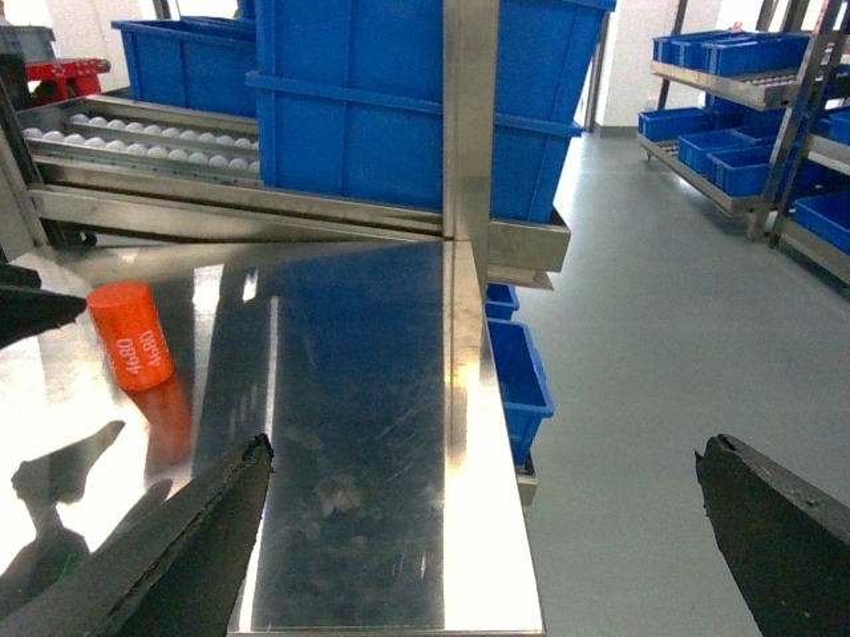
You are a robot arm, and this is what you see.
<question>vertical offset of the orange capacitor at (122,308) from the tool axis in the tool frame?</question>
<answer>12.2 centimetres down</answer>
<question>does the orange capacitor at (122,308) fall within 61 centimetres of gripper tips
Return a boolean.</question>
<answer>true</answer>
